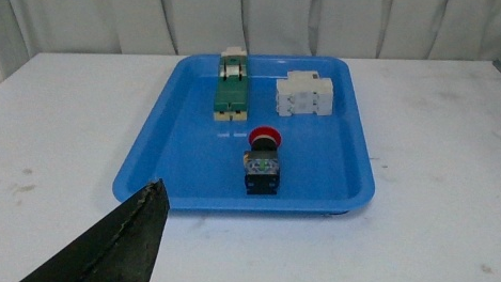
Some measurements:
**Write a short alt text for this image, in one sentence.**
Three small objects rest in a blue tray on a whitish tabletop, seen from a gripper's camera.

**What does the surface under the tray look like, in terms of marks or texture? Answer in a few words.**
Whitish with faint smudges and scuffs

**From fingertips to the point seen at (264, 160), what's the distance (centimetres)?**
35.9

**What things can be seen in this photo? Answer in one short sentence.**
A blue tray holding a green and white object, a white blocky object and a black object with a red round part sits on a pale surface, with a dark gripper part at the lower left.

